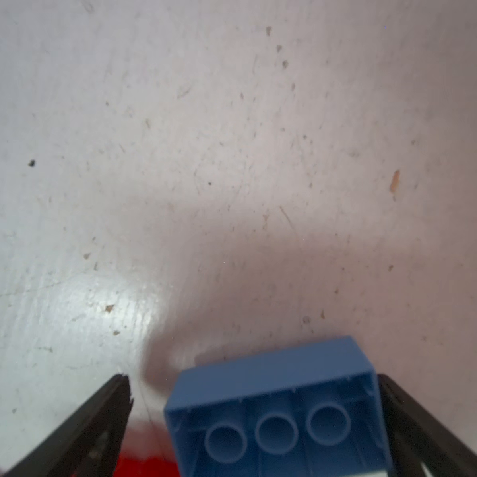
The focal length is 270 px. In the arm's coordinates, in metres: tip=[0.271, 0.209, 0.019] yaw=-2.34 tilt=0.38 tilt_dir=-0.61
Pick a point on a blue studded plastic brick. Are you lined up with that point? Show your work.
Blue studded plastic brick: pixel (280, 413)
Spot straight below the gripper: (243, 389)
Error right in the picture: about 0.012 m
Error up in the picture: about 0.002 m
Picture right, in the arm's axes = (cos(yaw), sin(yaw)) = (cos(-2.34), sin(-2.34)) = (-0.696, -0.718)
Picture up, in the arm's axes = (-sin(yaw), cos(yaw)) = (0.718, -0.696)
Move = error right * picture right + error up * picture up = 0.012 * (-0.696, -0.718) + 0.002 * (0.718, -0.696) = (-0.007, -0.010) m
Target = tip + move = (0.271, 0.209) + (-0.007, -0.010) = (0.264, 0.199) m
Length of the move = sqrt((-0.007)^2 + (-0.010)^2) = 0.012 m
Lined up (within 0.02 m)? 0.012 < 0.02, so yes
